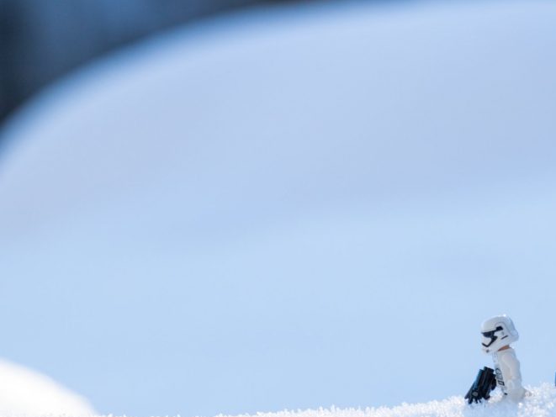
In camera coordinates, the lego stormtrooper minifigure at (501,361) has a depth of 45 cm.
